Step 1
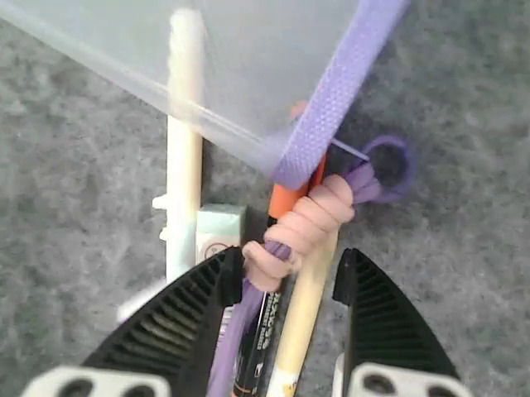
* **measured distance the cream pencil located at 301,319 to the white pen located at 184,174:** 7.0 centimetres
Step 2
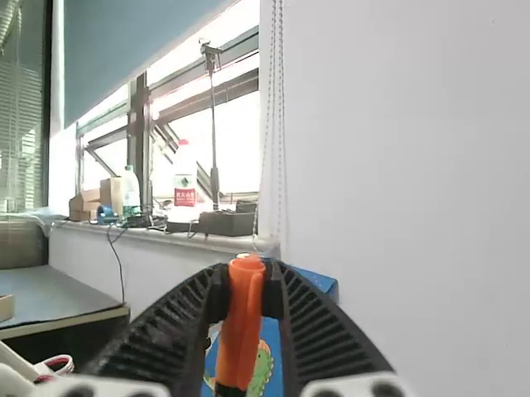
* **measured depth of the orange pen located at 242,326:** 12.2 centimetres
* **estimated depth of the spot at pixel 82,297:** 157.5 centimetres
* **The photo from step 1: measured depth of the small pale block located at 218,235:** 13.3 centimetres
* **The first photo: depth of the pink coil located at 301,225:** 12.2 centimetres
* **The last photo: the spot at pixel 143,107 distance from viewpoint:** 207.7 centimetres
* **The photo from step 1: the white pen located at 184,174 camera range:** 13.8 centimetres
